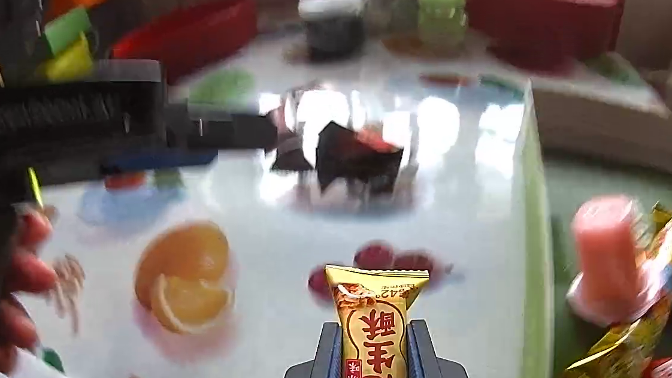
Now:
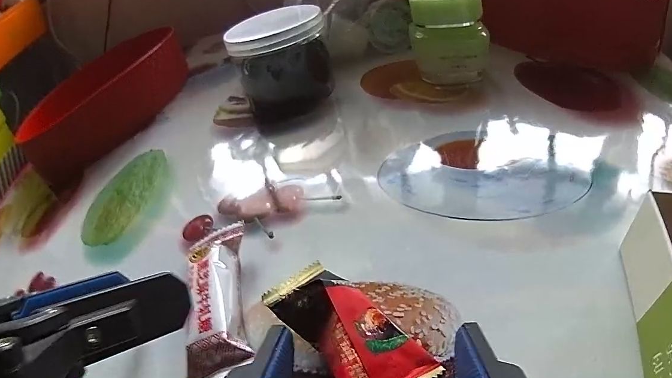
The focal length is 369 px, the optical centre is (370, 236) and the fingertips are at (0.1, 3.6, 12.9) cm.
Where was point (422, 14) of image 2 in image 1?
[426, 6]
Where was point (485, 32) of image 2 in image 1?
[464, 18]
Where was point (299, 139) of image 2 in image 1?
[337, 70]
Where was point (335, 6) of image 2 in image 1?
out of view
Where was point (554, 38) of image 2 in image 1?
[518, 28]
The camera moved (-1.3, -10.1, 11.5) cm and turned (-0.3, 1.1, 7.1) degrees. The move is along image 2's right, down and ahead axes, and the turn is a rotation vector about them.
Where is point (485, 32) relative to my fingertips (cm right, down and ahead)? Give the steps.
Same point in image 1: (464, 18)
Lens distortion: noticeable, but triangulation still works here
Without the rotation = (464, 18) rotated by (0.3, -1.1, -7.1) degrees = (429, 7)
Shift in x = 429 - 485 = -56 px
Pixels from centre = 429 - 370 = 59 px
Depth = (focal length * move right - pixels from centre * move ahead) / shift = (369 * (-1.3) - 59 * 11.5) / (-56) = (-479.7 - 678.5) / (-56) = -1158.2 / (-56) = 20.7 cm
Right of the camera: about 7.6 cm
Down from the camera: about -13.4 cm
From the fingertips = (right, down, depth) - fingertips = (7.6, -13.4, 20.7) - (0.1, 3.6, 12.9) = (7.5, -17.0, 7.8) cm
Between the fingers? no
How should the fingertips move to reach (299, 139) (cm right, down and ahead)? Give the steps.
Same point in image 1: (337, 70)
Lens distortion: too large to triangulate
Depth: about 21.8 cm
Right of the camera: about -4.3 cm
Down from the camera: about -6.0 cm
From the fingertips = (right, down, depth) - fingertips = (-4.3, -6.0, 21.8) - (0.1, 3.6, 12.9) = (-4.4, -9.6, 8.9) cm
Between the fingers? no
